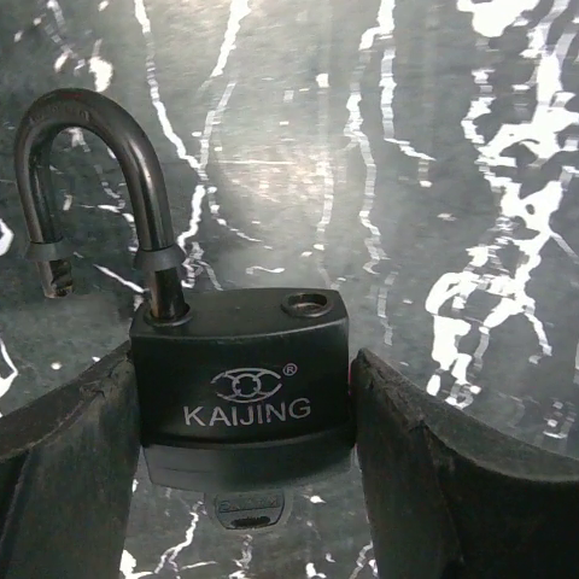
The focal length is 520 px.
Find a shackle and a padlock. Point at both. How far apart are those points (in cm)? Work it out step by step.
Shackle: at (69, 107), depth: about 11.1 cm
Padlock: at (239, 350), depth: about 11.8 cm
Difference in the image plane: about 6.4 cm
Depth difference = 11.8 - 11.1 = 0.7 cm
Total distance = sqrt(difference in the image plane^2 + depth difference^2) = sqrt(6.4^2 + 0.7^2) = 6.4 cm
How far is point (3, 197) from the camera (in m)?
0.157
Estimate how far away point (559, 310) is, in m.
0.255
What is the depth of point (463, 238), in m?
0.216
